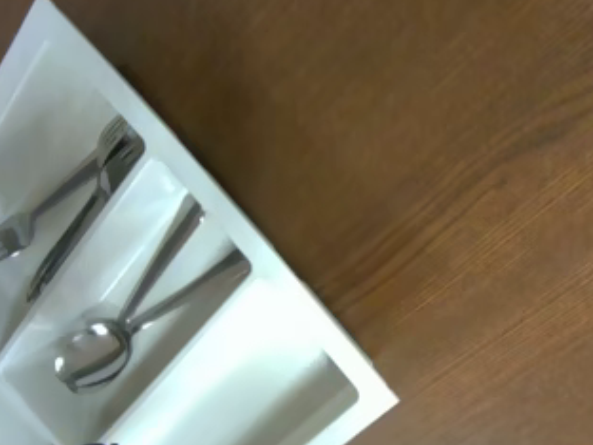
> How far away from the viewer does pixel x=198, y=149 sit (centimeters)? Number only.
45.1
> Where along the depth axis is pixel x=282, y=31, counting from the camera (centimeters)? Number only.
40.5
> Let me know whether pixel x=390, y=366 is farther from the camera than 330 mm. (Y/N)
Y
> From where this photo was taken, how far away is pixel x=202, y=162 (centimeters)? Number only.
45.2
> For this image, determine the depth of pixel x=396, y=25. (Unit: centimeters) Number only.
36.9
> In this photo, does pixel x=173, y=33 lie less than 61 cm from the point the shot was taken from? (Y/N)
Y
